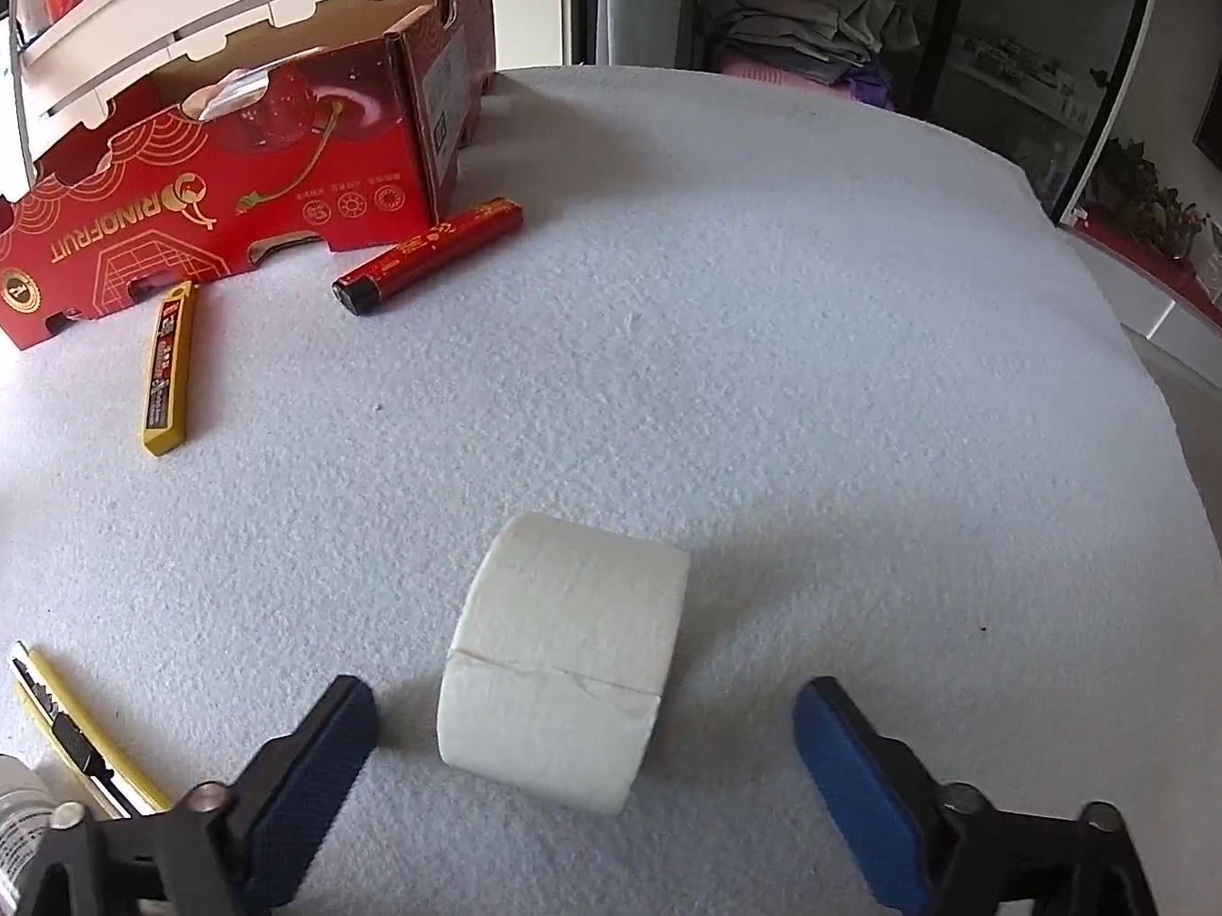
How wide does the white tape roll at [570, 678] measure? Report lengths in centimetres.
Roughly 3.0 centimetres

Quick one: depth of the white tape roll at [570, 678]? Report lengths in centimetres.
Roughly 7.4 centimetres

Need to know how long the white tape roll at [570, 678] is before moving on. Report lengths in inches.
Roughly 1.7 inches

